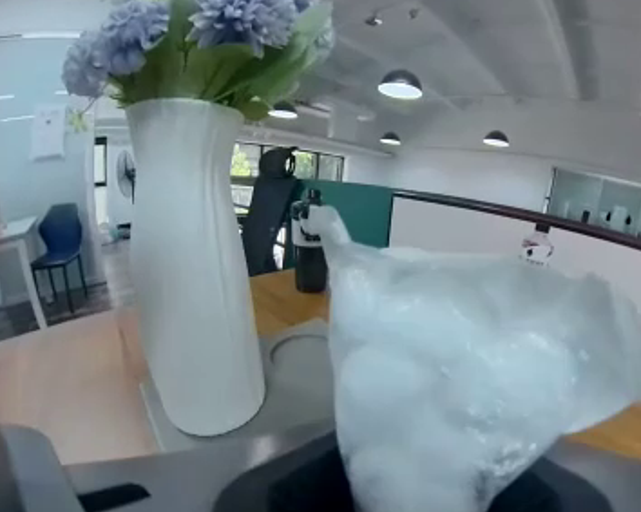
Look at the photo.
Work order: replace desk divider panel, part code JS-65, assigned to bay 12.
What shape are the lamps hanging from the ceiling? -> The hanging lamps are dome-shaped.
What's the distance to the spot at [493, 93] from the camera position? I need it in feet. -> 13.3 feet
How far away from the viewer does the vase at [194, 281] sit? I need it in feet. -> 0.6 feet
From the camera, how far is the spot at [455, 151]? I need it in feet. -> 16.9 feet
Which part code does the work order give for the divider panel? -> JS-65
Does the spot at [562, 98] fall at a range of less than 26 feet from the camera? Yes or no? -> yes
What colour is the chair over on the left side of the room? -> The chair on the left is dark blue.
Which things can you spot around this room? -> I can see a vase of flowers, a crumpled translucent plastic bag, a dark bottle, chairs, a fan, desks and hanging lamps.
